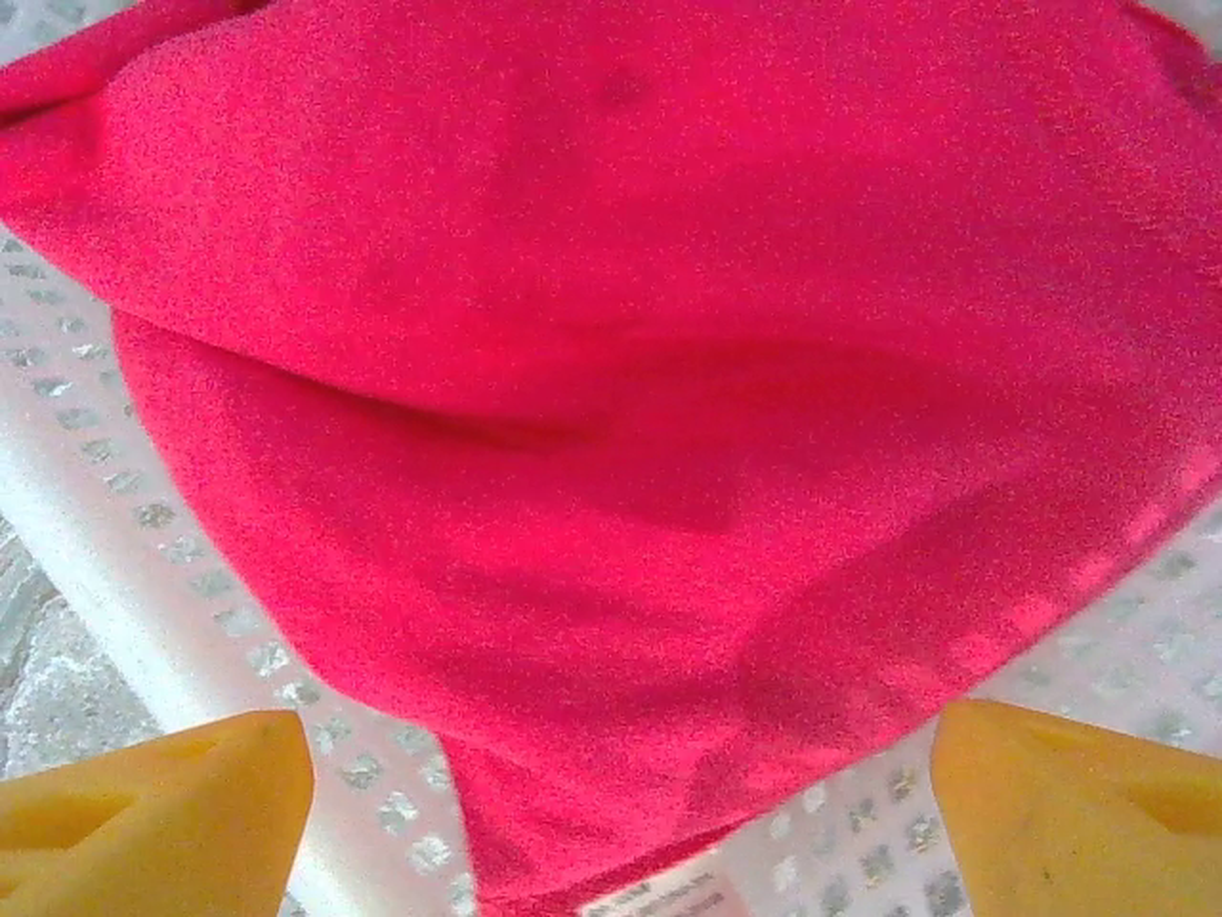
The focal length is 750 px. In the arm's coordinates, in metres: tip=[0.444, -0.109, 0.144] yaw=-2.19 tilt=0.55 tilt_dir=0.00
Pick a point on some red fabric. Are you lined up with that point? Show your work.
Red fabric: at (659, 386)
Where the gripper would land: (688, 668)
Gap right in the picture ≈ -0.006 m
Gap up in the picture ≈ 0.048 m
Picture right, in the arm's axes = (cos(yaw), sin(yaw)) = (cos(-2.19), sin(-2.19)) = (-0.580, -0.814)
Picture up, in the arm's axes = (-sin(yaw), cos(yaw)) = (0.814, -0.580)
Move = gap right · picture right + gap up · picture up = -0.006 · (-0.580, -0.814) + 0.048 · (0.814, -0.580) = (0.043, -0.023) m
Target = tip + move = (0.444, -0.109) + (0.043, -0.023) = (0.487, -0.132) m
Distance to move = √(0.043² + (-0.023)²) = 0.049 m
Lined up (within 0.02 m)? 0.049 ≥ 0.02, so no
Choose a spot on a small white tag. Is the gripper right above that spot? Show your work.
Small white tag: at (694, 889)
Where the gripper would land: (688, 668)
Gap right in the picture ≈ -0.006 m
Gap up in the picture ≈ -0.053 m
Picture right, in the arm's axes = (cos(yaw), sin(yaw)) = (cos(-2.19), sin(-2.19)) = (-0.580, -0.814)
Picture up, in the arm's axes = (-sin(yaw), cos(yaw)) = (0.814, -0.580)
Move = gap right · picture right + gap up · picture up = -0.006 · (-0.580, -0.814) + (-0.053) · (0.814, -0.580) = (-0.040, 0.036) m
Target = tip + move = (0.444, -0.109) + (-0.040, 0.036) = (0.404, -0.073) m
Distance to move = √((-0.040)² + 0.036²) = 0.054 m
Lined up (within 0.02 m)? 0.054 ≥ 0.02, so no
